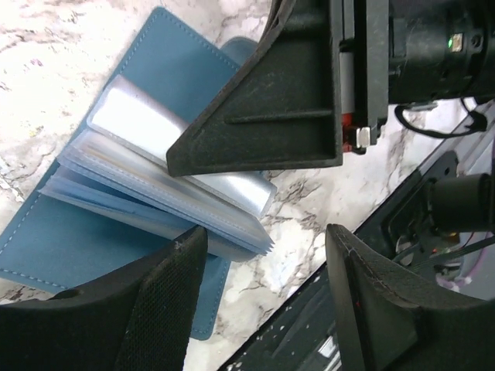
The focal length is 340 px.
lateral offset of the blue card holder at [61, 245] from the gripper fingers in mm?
left 92 millimeters
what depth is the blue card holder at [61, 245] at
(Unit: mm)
149 millimeters
